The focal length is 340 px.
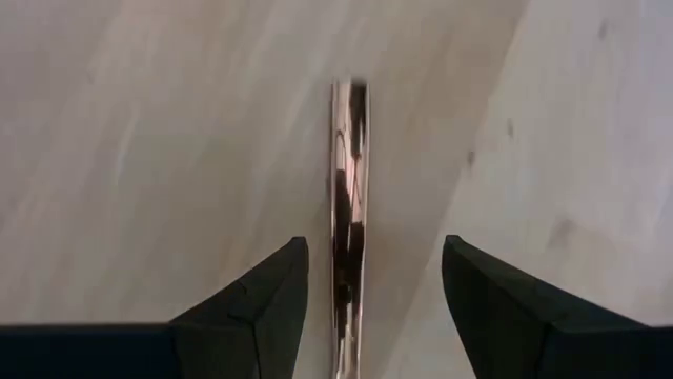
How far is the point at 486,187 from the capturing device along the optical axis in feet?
0.450

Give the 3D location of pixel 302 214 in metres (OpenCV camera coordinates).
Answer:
(-0.013, 0.008, 0.125)

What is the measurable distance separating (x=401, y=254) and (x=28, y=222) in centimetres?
12.9

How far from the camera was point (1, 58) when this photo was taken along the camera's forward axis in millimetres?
112

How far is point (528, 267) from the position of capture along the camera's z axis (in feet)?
0.455

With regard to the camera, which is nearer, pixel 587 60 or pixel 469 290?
pixel 469 290

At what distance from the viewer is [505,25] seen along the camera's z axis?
0.463 feet

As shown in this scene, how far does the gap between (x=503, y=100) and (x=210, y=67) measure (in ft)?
0.380

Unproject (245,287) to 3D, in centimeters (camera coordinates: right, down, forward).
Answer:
(-1.9, 2.0, 6.9)

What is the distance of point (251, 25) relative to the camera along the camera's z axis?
0.125 metres

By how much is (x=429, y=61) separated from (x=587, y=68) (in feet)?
0.240

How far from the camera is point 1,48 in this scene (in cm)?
11.2

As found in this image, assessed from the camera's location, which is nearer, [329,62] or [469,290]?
[469,290]

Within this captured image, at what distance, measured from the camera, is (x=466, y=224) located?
5.32 inches

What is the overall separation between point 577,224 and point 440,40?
0.317ft

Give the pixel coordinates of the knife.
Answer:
(348, 211)

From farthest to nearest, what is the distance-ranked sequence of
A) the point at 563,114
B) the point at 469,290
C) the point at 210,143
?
the point at 563,114 → the point at 210,143 → the point at 469,290

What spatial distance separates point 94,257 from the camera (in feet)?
0.374
